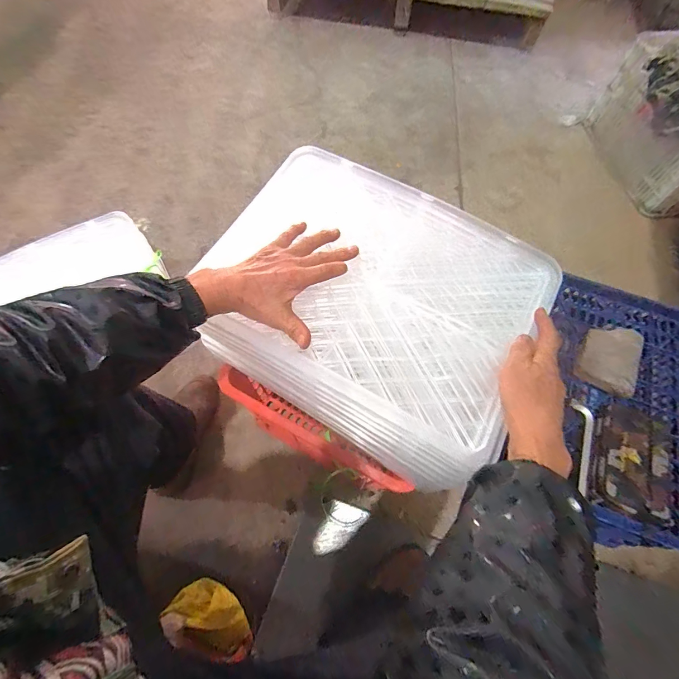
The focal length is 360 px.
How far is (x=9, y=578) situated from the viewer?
6.53 inches

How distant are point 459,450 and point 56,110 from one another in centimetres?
167.3

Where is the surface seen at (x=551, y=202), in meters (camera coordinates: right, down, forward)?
(0.650, -0.418, 1.106)

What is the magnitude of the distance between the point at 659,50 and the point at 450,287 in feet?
4.056

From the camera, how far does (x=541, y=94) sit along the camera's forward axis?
1.341 meters

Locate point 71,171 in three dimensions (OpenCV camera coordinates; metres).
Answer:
(-0.848, -0.532, 1.143)

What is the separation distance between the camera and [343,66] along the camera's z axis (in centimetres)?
142.1

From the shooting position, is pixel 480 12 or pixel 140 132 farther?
pixel 480 12

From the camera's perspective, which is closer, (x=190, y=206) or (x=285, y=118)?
(x=190, y=206)

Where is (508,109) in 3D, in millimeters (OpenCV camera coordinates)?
(616, -837, 1314)

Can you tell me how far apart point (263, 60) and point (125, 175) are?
766mm

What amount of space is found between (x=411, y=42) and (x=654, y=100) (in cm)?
93.0

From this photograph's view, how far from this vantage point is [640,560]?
68.5cm

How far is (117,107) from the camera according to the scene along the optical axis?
1247mm

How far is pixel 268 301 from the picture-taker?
0.423m

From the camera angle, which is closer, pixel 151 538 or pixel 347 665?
pixel 347 665

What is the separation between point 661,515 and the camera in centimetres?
55.7

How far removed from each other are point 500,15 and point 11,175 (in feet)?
5.891

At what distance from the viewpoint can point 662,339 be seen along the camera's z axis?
2.450ft

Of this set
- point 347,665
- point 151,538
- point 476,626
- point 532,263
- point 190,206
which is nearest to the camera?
point 476,626

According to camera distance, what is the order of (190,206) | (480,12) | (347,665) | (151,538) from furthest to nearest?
1. (480,12)
2. (190,206)
3. (151,538)
4. (347,665)

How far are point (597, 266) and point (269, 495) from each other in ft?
3.600

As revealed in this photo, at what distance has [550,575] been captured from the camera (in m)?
0.237
